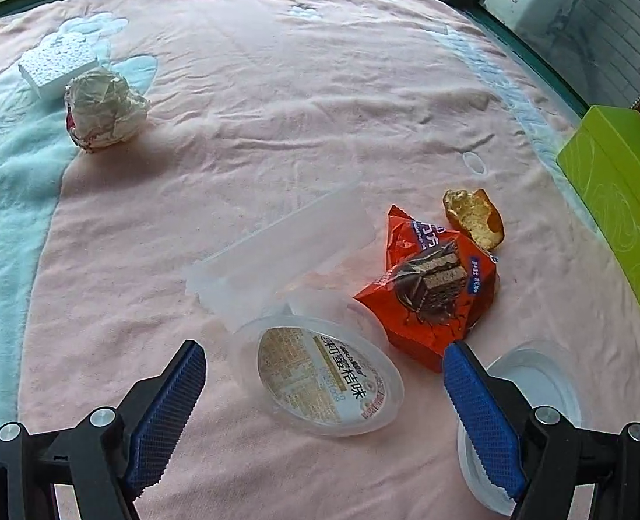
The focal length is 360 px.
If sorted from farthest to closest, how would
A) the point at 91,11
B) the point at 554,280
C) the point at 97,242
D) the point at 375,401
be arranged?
the point at 91,11 → the point at 554,280 → the point at 97,242 → the point at 375,401

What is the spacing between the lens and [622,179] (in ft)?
0.83

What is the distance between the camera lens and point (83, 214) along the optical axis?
0.17 m

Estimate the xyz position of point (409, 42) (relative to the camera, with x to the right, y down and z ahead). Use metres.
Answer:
(0.111, -0.269, 0.376)

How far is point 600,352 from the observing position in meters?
0.21

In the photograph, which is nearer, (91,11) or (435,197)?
(435,197)

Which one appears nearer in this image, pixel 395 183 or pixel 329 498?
pixel 329 498

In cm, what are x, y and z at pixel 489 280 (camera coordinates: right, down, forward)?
(9.3, 1.2, 18.2)

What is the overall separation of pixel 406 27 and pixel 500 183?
0.945 feet

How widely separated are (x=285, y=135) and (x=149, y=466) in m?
0.22

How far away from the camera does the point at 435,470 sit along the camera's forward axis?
0.15m

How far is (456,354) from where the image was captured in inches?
4.10

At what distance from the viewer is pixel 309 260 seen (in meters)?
0.14

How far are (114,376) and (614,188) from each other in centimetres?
42.7

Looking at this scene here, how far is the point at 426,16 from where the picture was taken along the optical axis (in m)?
0.46

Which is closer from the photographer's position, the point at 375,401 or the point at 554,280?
the point at 375,401

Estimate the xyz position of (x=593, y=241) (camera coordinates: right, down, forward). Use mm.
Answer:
(268, -17, 278)

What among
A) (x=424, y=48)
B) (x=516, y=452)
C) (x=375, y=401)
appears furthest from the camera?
(x=424, y=48)

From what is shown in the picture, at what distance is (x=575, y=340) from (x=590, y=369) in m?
0.03

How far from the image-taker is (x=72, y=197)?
17.2cm

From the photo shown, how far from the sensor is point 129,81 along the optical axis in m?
0.23

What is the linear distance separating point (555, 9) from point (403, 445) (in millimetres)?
1071

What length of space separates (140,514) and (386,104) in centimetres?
32.7
